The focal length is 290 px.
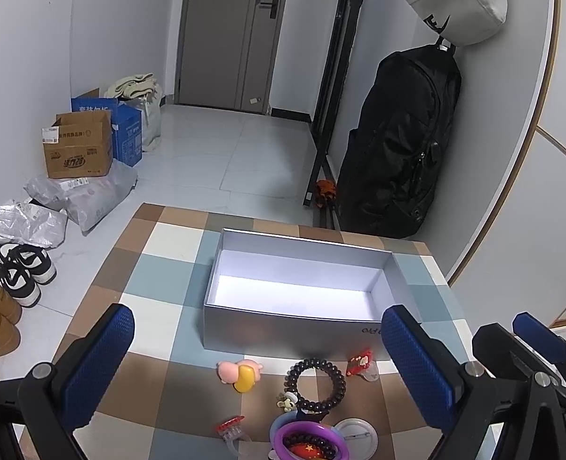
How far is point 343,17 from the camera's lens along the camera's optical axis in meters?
1.642

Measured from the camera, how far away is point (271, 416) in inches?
7.58

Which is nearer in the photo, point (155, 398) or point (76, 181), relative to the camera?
point (155, 398)

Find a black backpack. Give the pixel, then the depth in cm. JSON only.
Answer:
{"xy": [398, 146], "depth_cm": 49.9}

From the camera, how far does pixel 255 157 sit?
161.8 cm

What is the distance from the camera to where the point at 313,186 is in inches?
47.51

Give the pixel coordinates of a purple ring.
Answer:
[311, 447]

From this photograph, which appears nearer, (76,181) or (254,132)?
(76,181)

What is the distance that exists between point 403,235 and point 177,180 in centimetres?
102.8

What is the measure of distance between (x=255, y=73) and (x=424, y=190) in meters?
2.135

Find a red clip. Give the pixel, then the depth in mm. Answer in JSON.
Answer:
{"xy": [361, 365], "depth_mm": 229}

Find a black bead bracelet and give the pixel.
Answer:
(316, 384)

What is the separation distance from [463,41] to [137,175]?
122.9 centimetres

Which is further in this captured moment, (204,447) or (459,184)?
(459,184)

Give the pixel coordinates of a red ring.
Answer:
[231,429]

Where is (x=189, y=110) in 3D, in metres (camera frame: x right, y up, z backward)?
(-0.765, 1.005, -2.196)

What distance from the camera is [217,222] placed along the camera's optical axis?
381mm

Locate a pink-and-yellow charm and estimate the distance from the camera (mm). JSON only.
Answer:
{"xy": [236, 375], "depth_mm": 200}

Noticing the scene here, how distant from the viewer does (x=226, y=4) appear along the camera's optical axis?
180.9 centimetres

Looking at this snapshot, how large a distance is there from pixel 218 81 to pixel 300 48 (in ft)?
2.494

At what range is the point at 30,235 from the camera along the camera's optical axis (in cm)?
68.8

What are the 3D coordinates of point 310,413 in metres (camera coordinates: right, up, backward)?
(0.025, -0.142, -0.193)

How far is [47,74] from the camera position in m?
0.718
